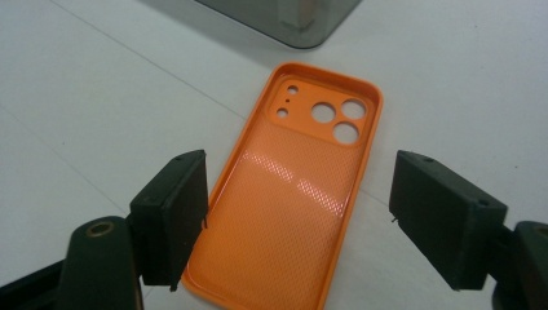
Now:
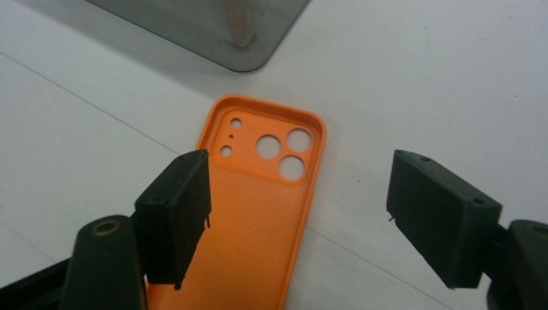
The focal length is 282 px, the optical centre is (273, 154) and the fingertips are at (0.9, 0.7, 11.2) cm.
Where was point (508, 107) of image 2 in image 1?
out of view
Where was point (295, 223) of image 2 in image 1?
[349, 183]
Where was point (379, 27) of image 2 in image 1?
[430, 23]
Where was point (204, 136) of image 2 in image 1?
[264, 95]
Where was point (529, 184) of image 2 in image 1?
out of view
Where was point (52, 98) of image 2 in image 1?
[119, 57]
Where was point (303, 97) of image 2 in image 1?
[357, 74]
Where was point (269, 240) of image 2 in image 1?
[322, 197]
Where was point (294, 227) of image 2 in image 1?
[347, 187]
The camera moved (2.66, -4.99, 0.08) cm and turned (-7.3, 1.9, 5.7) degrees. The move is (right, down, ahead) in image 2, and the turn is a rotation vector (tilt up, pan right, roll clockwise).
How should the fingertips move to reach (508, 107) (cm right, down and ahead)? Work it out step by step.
Match in image 1: out of view, so can't triangulate
Estimated depth ≈ 18.9 cm
Right of the camera ≈ 16.0 cm
Down from the camera ≈ -3.2 cm
Offset = (right, down, depth) − fingertips = (16.0, -3.2, 18.9) − (0.9, 0.7, 11.2) = (15.1, -3.9, 7.7) cm
Is that point where the fingertips would close? no
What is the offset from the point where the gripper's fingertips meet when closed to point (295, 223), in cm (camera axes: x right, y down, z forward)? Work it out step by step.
Match in image 1: (349, 183)
Lens distortion: small
With the camera's turn undone = (349, 183) rotated by (7.3, -1.9, -5.7) degrees = (340, 140)
Parallax in y = 140 − 223 = -83 px
Pixels from centre = 140 − 154 = -14 px
Depth = (focal length × move down − pixels from centre × move ahead) ÷ parallax = (282 × (-4.99) − (-14) × 0.08) ÷ (-83) = (-1407.18 − (-1.12)) ÷ (-83) = -1406.06 ÷ (-83) = 16.9 cm
Right of the camera = (x − centre x) × depth ÷ focal length = (295 − 273) × 16.9 ÷ 282 = 1.3 cm
Down from the camera = (y − centre y) × depth ÷ focal length = (223 − 154) × 16.9 ÷ 282 = 4.1 cm
Offset = (right, down, depth) − fingertips = (1.3, 4.1, 16.9) − (0.9, 0.7, 11.2) = (0.4, 3.4, 5.7) cm
Is that point where the fingertips would close? no
